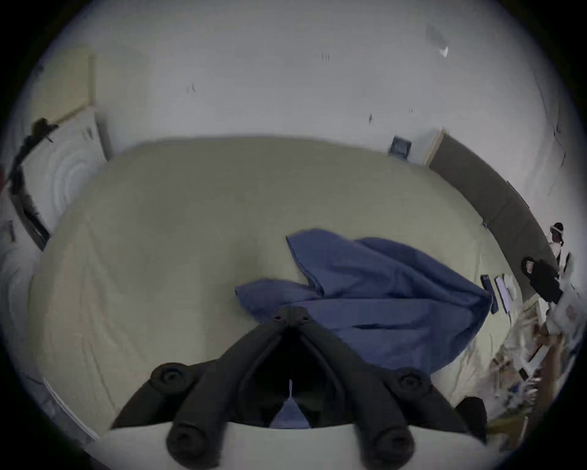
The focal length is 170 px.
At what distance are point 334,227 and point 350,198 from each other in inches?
5.28

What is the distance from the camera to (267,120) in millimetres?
759

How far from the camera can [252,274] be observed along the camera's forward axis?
26.3 centimetres

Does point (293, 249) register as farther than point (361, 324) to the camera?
Yes

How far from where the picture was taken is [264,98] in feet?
2.193

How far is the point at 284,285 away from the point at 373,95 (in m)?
1.046

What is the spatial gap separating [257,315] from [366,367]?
19.3 cm

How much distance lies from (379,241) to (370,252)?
5.3 cm

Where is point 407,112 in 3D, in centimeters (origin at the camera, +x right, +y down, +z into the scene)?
(70.5, -76.2, 74.2)

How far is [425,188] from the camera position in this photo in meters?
0.619

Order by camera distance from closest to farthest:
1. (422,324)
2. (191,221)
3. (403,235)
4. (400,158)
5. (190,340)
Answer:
(190,340), (422,324), (191,221), (403,235), (400,158)

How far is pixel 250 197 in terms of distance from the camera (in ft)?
1.239

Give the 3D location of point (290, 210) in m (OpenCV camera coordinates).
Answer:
(-0.008, -0.053, 0.369)

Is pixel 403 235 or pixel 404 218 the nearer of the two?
pixel 403 235

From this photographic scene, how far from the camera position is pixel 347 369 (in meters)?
0.052

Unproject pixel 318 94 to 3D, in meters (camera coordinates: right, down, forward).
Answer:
(0.123, -0.711, 0.679)

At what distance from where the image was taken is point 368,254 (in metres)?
0.291

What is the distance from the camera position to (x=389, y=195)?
49.2 centimetres

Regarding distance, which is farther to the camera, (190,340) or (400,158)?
(400,158)

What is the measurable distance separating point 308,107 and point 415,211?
70.8cm

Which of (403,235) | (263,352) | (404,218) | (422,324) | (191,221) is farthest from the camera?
(404,218)

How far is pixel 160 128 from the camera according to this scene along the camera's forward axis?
645 mm

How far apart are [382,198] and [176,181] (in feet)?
1.942
